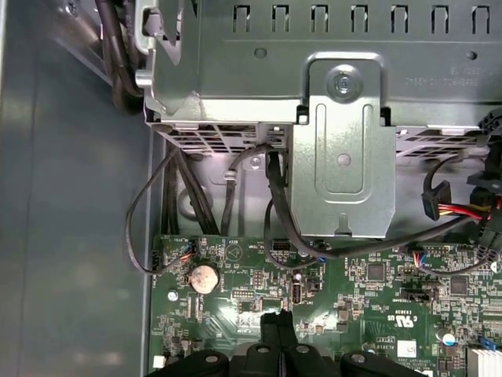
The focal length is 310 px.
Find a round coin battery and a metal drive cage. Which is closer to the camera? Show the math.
Round coin battery: at (205, 276), depth ≈ 22.0 cm
Metal drive cage: at (341, 165), depth ≈ 14.5 cm
Depths: 14.5 < 22.0
Closer to the camera: metal drive cage
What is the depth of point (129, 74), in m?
0.142
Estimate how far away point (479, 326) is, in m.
0.216
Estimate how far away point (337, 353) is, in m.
0.219
